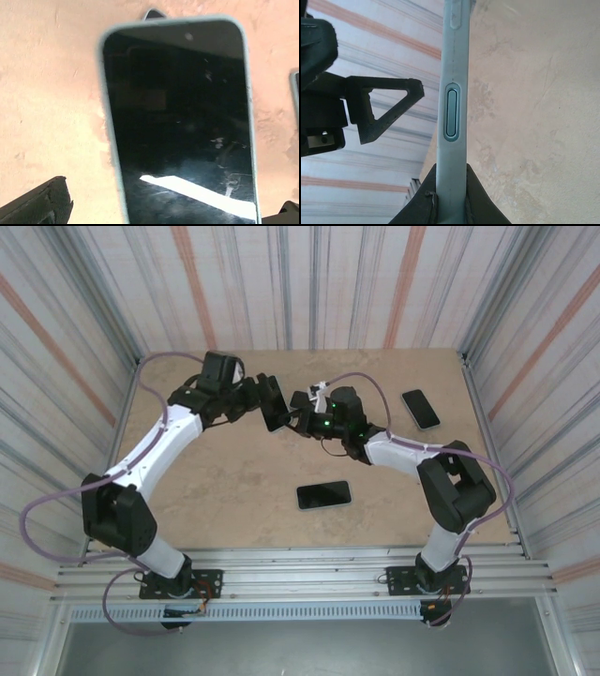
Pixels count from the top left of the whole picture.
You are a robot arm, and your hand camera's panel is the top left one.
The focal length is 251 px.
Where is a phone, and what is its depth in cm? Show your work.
Pixel: (180, 134)
Edge pixels: (111, 142), (252, 131)
Size in pixels = √((252 − 111)² + (142 − 131)²) = 141 px
True size ≈ 7.0 cm
Distance = focal length × true size / size in pixels = 251 × 7.0 / 141 = 12.5 cm
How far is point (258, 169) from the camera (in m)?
0.45
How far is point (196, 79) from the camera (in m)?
0.12
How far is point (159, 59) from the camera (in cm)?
11.5
